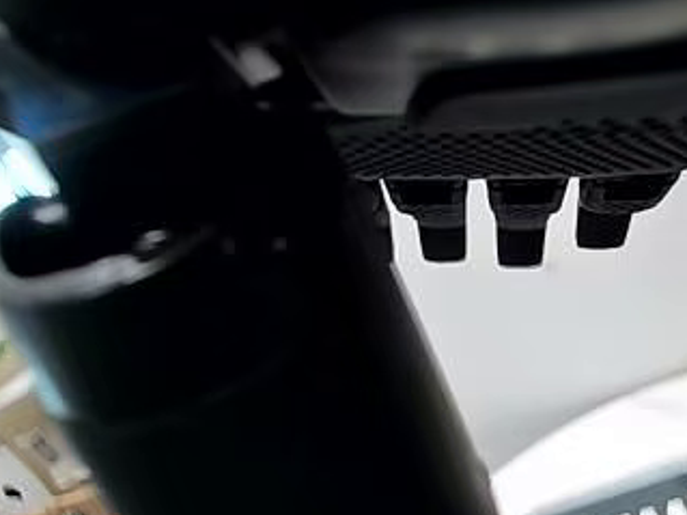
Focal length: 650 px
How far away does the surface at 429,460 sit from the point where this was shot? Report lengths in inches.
2.4 inches

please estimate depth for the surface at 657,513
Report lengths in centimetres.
33.1 centimetres

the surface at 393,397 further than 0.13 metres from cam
No

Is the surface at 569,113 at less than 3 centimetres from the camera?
No

